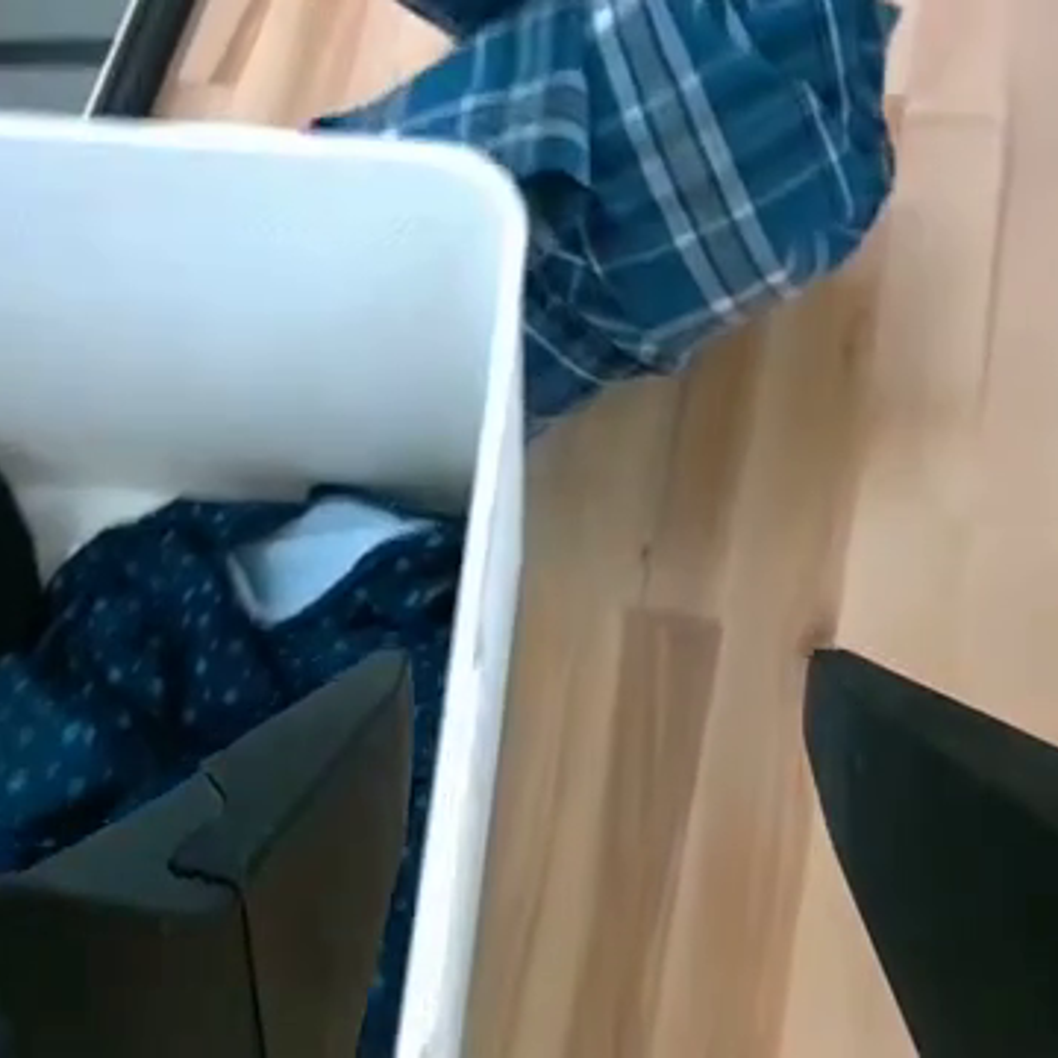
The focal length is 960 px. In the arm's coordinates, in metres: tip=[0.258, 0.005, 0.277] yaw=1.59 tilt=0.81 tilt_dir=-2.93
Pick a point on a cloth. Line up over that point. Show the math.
Cloth: at (674, 116)
Where the gripper would land: (701, 905)
Offset right in the picture ≈ 0.016 m, after correcting for the viewing angle (in raw pixels, the point is left of the landing spot)
Offset up in the picture ≈ 0.214 m
Picture right, in the arm's axes = (cos(yaw), sin(yaw)) = (cos(1.59), sin(1.59)) = (-0.019, 1.000)
Picture up, in the arm's axes = (-sin(yaw), cos(yaw)) = (-1.000, -0.019)
Move = offset right × picture right + offset up × picture up = 0.016 × (-0.019, 1.000) + 0.214 × (-1.000, -0.019) = (-0.214, 0.012) m
Target = tip + move = (0.258, 0.005) + (-0.214, 0.012) = (0.044, 0.017) m
Distance to move = √((-0.214)² + 0.012²) = 0.214 m
Lined up to begin with (within 0.02 m)? 0.214 ≥ 0.02, so no
